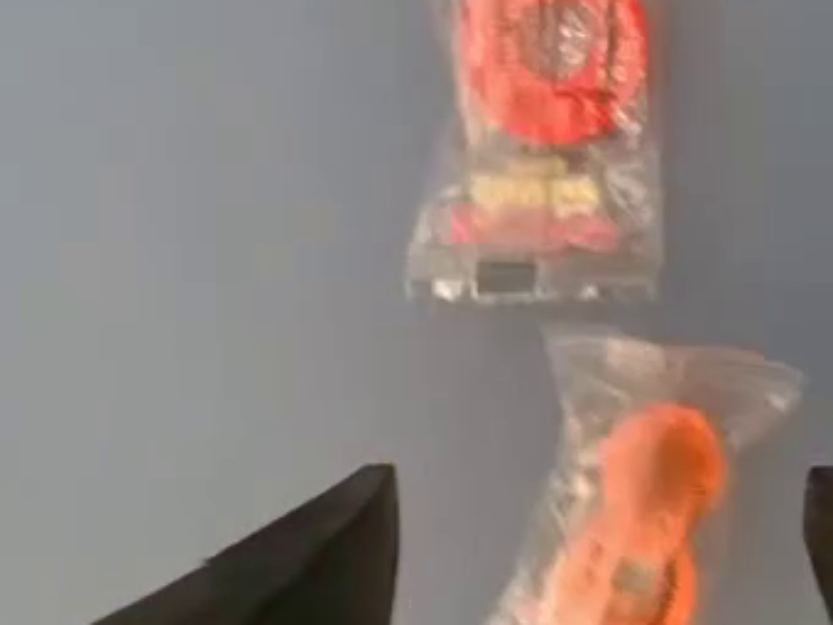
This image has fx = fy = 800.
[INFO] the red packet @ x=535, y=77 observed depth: 4.1 inches
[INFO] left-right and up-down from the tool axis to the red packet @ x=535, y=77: Left 0.4 inches; up 2.2 inches
